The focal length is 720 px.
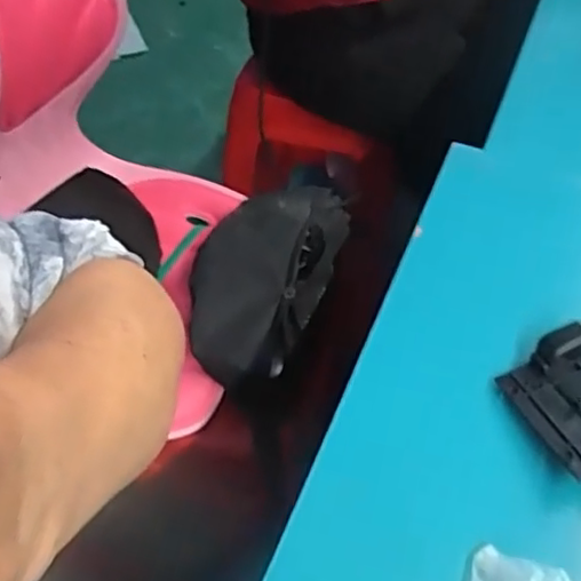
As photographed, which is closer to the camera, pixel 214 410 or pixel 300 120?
pixel 214 410

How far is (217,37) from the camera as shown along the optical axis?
2014mm

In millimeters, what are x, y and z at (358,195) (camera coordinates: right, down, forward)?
(116, -163, 1228)

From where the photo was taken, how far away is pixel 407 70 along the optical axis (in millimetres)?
1039

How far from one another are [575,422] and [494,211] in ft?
0.570

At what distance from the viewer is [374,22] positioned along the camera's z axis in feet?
3.285

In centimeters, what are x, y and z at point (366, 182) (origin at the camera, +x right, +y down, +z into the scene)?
(12.8, -18.2, 121.1)

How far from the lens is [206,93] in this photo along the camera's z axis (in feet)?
6.105

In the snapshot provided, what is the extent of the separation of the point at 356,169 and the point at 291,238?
507mm

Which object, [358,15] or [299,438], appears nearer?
[299,438]

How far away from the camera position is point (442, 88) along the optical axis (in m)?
1.038

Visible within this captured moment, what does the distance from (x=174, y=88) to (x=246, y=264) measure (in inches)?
51.54

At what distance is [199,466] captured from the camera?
2.233 ft

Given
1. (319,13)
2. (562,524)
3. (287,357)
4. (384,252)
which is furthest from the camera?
(319,13)

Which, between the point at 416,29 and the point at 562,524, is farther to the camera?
the point at 416,29

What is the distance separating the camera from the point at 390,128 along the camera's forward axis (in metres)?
1.130

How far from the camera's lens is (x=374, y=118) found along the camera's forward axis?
1.129m

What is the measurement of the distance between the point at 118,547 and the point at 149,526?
0.115ft

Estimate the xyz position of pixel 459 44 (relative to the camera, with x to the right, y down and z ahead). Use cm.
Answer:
(22.9, -33.5, 97.3)

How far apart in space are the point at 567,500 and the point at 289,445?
32.0 cm

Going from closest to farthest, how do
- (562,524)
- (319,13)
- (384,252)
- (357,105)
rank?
(562,524) → (384,252) → (319,13) → (357,105)

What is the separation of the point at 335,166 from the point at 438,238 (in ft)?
2.515

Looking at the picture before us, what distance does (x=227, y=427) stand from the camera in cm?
66.1
